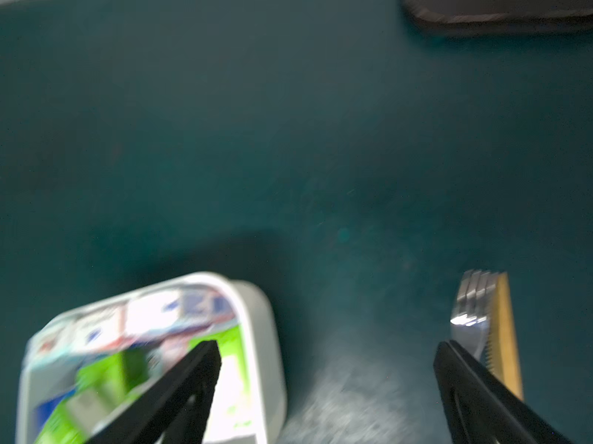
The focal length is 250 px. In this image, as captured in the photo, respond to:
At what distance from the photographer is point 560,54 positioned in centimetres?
21.6

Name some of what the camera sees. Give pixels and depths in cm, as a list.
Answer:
- box (264, 326): 22.8 cm
- gold knife (503, 326): 19.6 cm
- fork (472, 308): 20.5 cm

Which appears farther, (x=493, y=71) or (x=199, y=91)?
(x=199, y=91)

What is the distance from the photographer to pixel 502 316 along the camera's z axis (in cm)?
19.7

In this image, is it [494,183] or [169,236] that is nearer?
[494,183]

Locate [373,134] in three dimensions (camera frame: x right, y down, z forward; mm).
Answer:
(84, -89, 263)

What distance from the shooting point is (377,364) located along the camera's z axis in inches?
8.78

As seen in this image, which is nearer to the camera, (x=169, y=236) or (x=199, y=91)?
(x=169, y=236)

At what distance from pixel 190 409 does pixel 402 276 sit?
0.197 meters

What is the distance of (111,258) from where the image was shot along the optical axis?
0.347 meters

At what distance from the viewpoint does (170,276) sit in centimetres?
31.2

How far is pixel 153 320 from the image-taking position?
0.215 meters

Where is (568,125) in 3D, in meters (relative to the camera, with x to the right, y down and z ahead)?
(0.247, -0.081, 0.205)

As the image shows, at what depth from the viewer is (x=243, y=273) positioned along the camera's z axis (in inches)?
11.12

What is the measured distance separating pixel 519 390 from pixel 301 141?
0.957 feet

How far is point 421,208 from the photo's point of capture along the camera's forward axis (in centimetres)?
23.4

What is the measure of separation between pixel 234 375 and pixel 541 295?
265 mm

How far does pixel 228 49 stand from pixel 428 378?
43.3 centimetres
